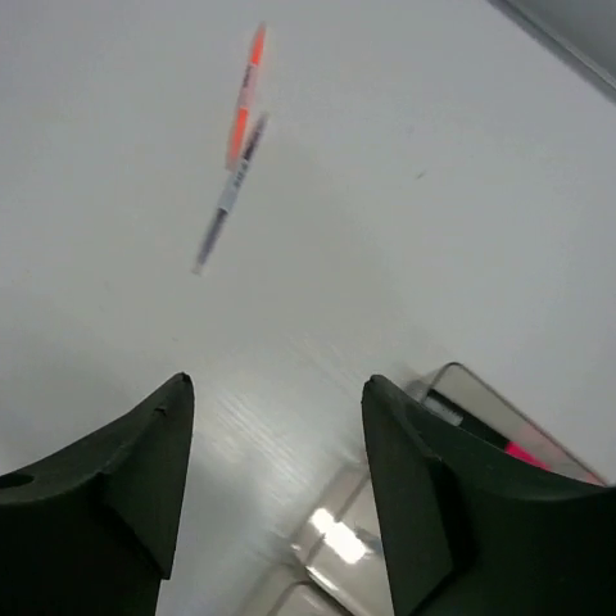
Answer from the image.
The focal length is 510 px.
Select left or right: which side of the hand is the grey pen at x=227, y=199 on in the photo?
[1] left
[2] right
1
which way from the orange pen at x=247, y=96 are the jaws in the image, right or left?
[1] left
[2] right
2
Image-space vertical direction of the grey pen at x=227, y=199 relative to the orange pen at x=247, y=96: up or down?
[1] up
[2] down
2
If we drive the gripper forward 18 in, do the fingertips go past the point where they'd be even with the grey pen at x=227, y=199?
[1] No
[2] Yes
2
